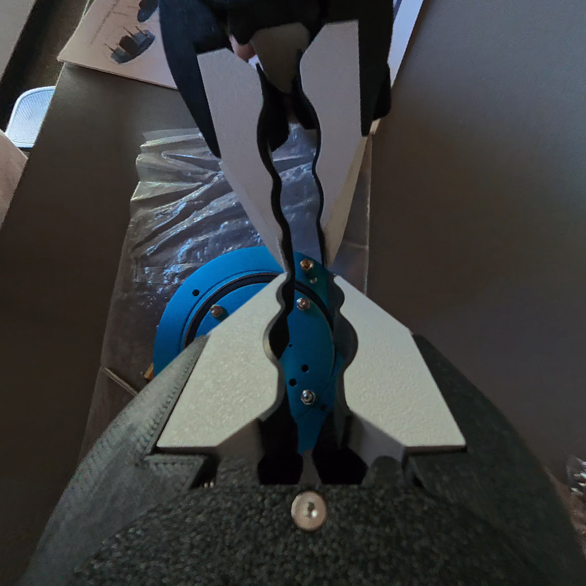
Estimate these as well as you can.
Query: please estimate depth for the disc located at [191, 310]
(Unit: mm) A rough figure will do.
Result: 179
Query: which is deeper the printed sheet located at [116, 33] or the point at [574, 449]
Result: printed sheet located at [116, 33]
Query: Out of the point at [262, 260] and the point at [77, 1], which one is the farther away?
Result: point at [77, 1]
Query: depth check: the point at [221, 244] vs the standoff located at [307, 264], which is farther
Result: point at [221, 244]
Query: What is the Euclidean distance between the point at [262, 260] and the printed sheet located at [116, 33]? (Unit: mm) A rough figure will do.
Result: 269
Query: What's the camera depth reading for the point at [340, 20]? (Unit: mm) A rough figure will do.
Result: 121
